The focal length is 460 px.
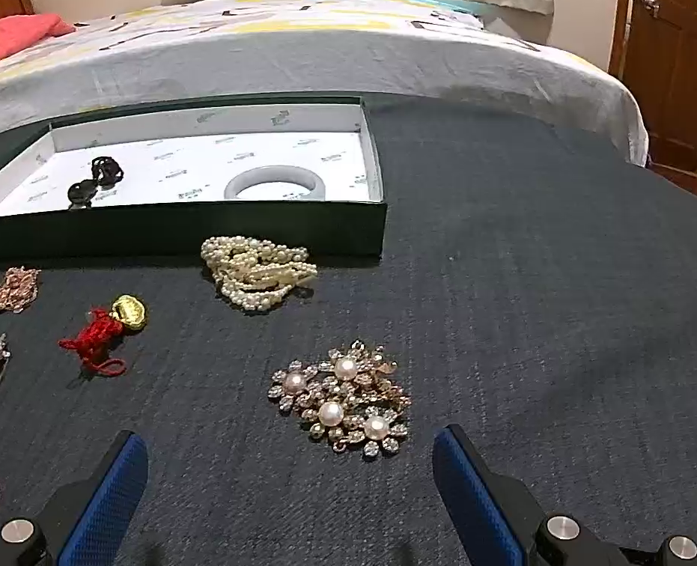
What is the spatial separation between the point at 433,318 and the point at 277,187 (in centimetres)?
15.9

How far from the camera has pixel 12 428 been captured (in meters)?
0.15

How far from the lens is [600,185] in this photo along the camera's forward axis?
1.247 feet

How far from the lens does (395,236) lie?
277mm

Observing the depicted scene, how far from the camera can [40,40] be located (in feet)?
4.06

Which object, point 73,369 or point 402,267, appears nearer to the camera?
point 73,369

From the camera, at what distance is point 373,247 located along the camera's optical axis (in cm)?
25.0

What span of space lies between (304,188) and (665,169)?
96.57 inches

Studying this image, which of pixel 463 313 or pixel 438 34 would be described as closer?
pixel 463 313

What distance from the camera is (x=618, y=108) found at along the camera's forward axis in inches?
22.06

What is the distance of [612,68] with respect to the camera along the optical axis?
174.3 centimetres

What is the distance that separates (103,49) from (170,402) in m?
0.79

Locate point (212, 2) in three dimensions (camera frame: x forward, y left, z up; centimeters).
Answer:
(145.2, 47.1, 107.5)

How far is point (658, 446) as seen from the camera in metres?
0.16

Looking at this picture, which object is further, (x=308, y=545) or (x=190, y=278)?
(x=190, y=278)

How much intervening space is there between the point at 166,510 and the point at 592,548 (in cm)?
13.2

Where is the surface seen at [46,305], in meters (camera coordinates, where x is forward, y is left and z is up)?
(0.215, 0.167, -0.010)
